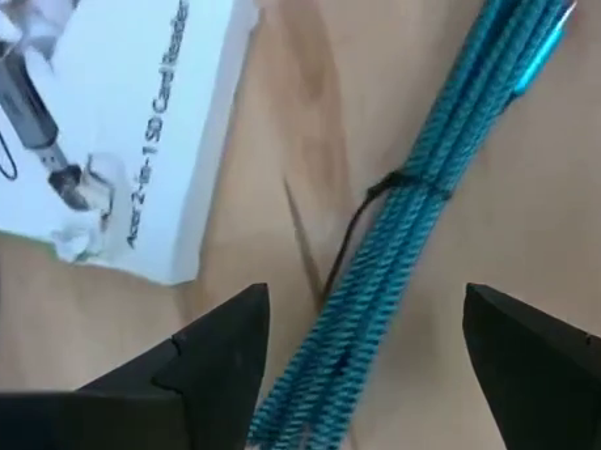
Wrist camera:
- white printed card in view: yes
